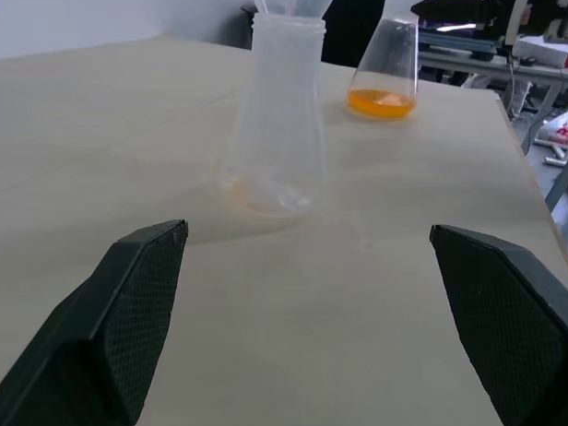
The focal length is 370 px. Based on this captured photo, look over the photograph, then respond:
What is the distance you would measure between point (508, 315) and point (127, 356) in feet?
0.234

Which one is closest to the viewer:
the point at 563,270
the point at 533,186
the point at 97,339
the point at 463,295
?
the point at 97,339

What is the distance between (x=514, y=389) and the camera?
67mm

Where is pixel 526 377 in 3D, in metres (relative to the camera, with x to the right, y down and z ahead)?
(0.043, 0.030, 0.064)

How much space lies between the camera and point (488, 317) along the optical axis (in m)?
0.075

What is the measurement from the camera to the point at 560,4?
304 mm

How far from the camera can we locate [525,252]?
0.240 feet

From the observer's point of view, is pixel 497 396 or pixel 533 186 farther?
pixel 533 186

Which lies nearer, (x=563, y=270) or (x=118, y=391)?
(x=118, y=391)

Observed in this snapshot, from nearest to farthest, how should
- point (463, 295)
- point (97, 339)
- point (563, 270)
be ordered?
point (97, 339), point (463, 295), point (563, 270)

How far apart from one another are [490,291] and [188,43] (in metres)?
0.892

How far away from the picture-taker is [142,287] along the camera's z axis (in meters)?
0.070

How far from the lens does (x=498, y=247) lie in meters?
0.074

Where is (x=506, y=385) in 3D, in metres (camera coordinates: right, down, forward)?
(0.042, 0.033, 0.068)

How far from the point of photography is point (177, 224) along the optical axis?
0.324 ft

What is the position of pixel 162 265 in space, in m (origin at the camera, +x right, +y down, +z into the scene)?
(-0.027, 0.012, 0.082)

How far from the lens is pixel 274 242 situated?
243 millimetres

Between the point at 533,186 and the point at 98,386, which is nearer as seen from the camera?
the point at 98,386

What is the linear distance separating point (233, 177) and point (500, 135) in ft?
1.385

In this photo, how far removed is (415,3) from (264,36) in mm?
266

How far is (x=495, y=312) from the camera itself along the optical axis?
73mm

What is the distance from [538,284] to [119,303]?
74 millimetres

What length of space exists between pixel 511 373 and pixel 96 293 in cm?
7.7
